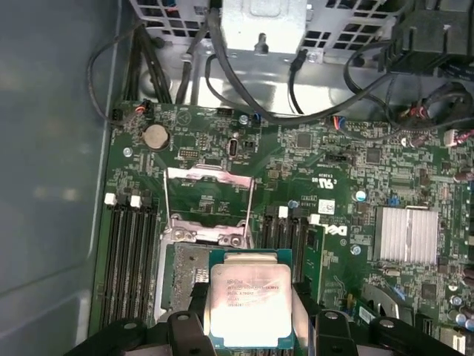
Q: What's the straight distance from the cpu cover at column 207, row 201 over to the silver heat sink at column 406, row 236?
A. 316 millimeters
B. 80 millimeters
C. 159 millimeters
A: C
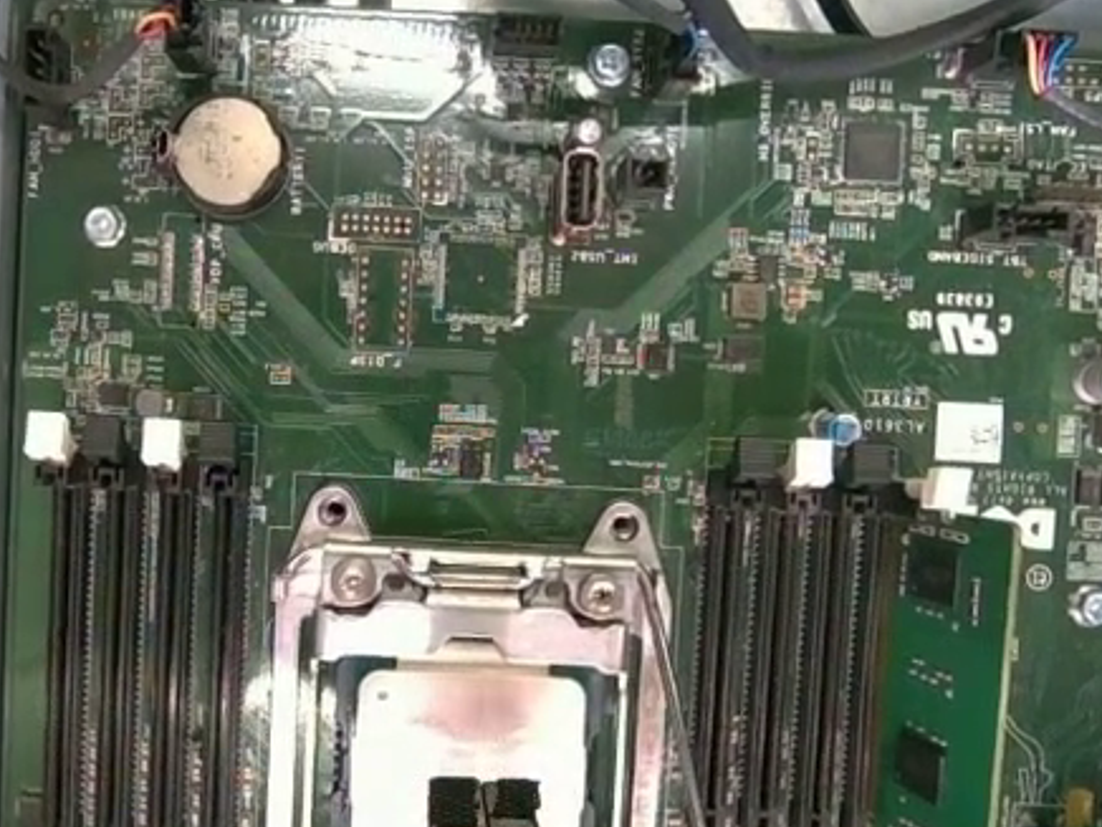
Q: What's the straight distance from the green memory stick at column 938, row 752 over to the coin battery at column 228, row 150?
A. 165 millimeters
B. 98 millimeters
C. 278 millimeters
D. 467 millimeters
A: A
